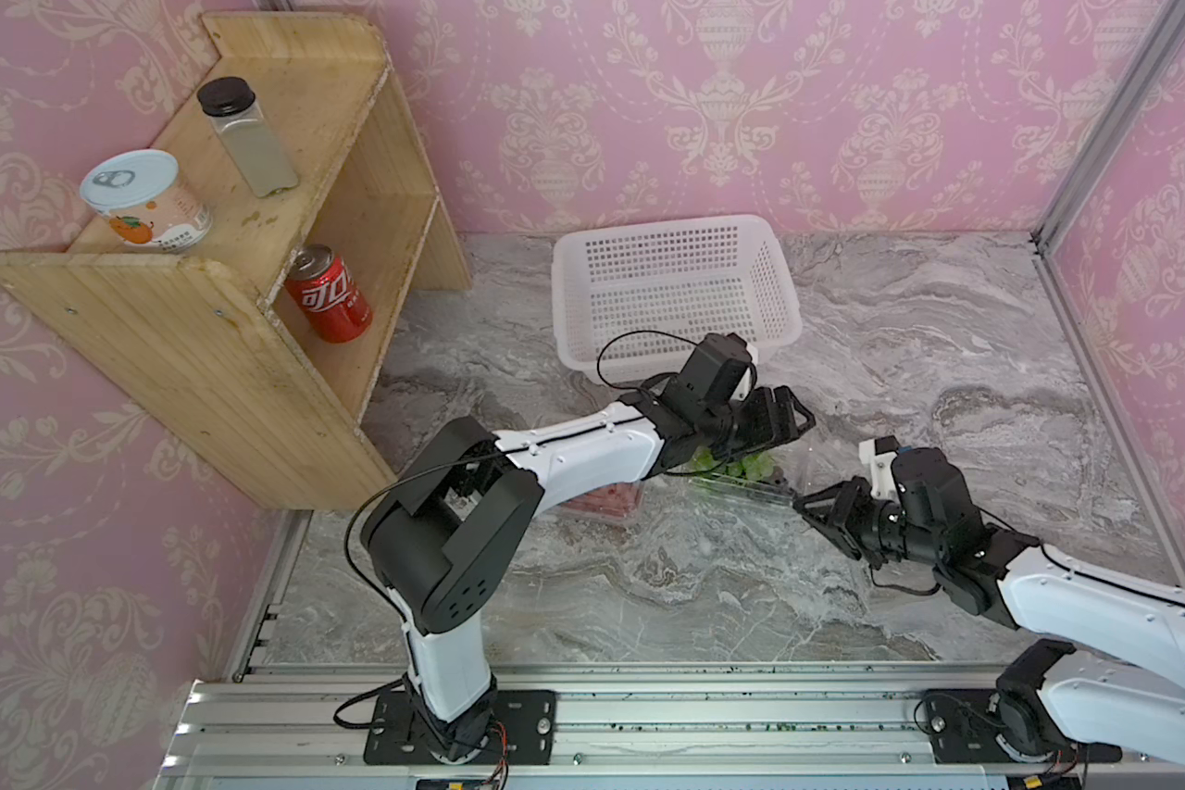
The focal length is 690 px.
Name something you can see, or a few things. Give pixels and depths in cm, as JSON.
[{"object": "red grape bunch", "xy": [618, 498], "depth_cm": 85.9}, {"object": "green grape bunch", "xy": [755, 468], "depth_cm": 89.4}, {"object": "clear plastic clamshell container", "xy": [614, 491], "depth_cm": 86.5}, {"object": "red cola can", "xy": [338, 310], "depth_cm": 77.3}, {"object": "white plastic basket", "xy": [626, 298], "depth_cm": 113.7}]
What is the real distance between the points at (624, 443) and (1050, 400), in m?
0.725
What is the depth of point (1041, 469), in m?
0.947
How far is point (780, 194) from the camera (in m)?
1.191
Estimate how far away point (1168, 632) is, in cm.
47.9
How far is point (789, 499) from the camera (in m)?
0.855
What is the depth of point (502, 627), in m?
0.825
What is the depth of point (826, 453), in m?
0.967
